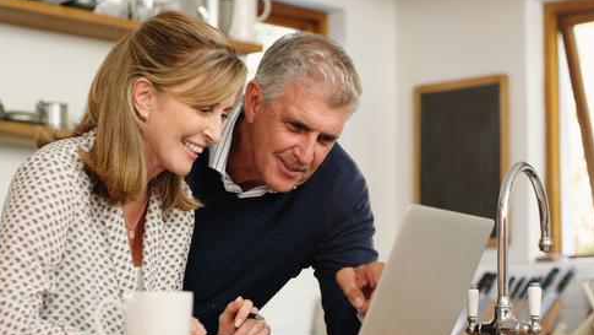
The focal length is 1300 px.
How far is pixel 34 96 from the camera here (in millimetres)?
4389

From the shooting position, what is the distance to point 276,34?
17.7 feet

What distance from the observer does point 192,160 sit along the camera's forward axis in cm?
216

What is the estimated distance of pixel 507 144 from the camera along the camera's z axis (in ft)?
17.0

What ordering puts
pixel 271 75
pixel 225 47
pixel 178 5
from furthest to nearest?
pixel 178 5 > pixel 271 75 > pixel 225 47

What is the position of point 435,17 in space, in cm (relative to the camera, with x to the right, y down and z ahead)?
(59, -63, 550)

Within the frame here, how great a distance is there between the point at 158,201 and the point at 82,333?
0.39m

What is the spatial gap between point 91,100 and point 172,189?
21 centimetres

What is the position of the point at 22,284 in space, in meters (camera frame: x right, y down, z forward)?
(-0.39, 0.17, 1.85)

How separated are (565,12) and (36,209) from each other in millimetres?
3733

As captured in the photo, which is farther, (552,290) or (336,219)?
(552,290)

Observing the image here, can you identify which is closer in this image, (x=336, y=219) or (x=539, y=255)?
(x=336, y=219)

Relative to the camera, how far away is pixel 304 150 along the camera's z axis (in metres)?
2.51

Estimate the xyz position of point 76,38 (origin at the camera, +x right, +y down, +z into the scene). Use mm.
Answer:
(-771, -450, 4536)

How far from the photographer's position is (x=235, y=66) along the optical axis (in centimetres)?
218

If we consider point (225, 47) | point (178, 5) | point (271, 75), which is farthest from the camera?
point (178, 5)

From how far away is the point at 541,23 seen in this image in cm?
527

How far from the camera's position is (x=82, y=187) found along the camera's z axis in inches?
79.3

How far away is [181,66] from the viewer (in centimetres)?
213

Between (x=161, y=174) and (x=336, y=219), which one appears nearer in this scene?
(x=161, y=174)

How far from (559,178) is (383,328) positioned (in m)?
3.30

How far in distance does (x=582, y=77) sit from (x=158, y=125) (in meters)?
3.42

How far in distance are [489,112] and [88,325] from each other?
11.4ft
